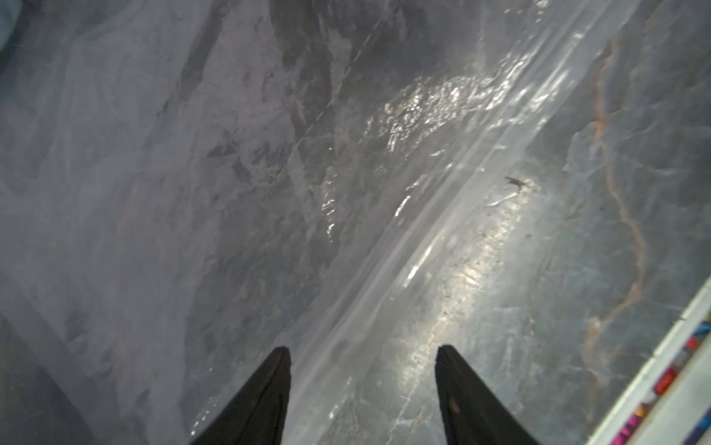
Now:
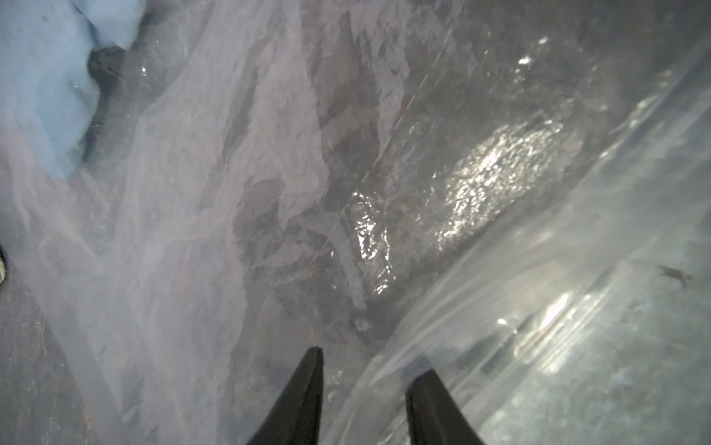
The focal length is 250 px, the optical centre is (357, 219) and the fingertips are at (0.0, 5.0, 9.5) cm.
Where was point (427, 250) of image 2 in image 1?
[367, 173]
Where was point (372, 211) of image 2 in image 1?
[323, 143]
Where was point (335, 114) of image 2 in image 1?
[292, 59]
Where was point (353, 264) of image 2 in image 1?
[306, 187]
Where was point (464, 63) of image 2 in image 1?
[395, 27]
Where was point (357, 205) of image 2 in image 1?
[311, 138]
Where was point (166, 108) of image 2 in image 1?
[109, 35]
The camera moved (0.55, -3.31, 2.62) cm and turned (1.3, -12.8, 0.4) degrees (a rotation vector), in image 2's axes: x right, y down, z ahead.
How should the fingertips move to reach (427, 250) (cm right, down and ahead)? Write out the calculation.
Same point in image 1: (367, 173)
Lens distortion: small, but non-square pixels can throw off triangulation
Depth by eye ~ 10.7 cm
Right of the camera = (x - centre x) * depth / focal length = (427 - 357) * 10.7 / 250 = 3.0 cm
Down from the camera = (y - centre y) * depth / focal length = (250 - 219) * 10.7 / 250 = 1.3 cm
Offset = (right, down, depth) - fingertips = (3.0, 1.3, 10.7) - (0.0, 5.0, 9.5) = (3.0, -3.7, 1.2) cm
Between the fingers? no
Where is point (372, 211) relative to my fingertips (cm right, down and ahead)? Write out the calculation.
Same point in image 1: (323, 143)
Lens distortion: small
With the camera's turn undone = (323, 143) rotated by (-1.3, 12.8, -0.4) degrees = (379, 150)
Disparity in y = 150 - 211 = -61 px
Pixels from centre = 150 - 219 = -69 px
Depth = (focal length * move down - pixels from centre * move ahead) / disparity = (250 * (-3.31) - (-69) * 2.62) / (-61) = (-827.5 - (-180.78)) / (-61) = -646.72 / (-61) = 10.6 cm
Right of the camera = (x - centre x) * depth / focal length = (372 - 357) * 10.6 / 250 = 0.6 cm
Down from the camera = (y - centre y) * depth / focal length = (211 - 219) * 10.6 / 250 = -0.3 cm
Offset = (right, down, depth) - fingertips = (0.6, -0.3, 10.6) - (0.0, 5.0, 9.5) = (0.6, -5.3, 1.1) cm
Between the fingers? no
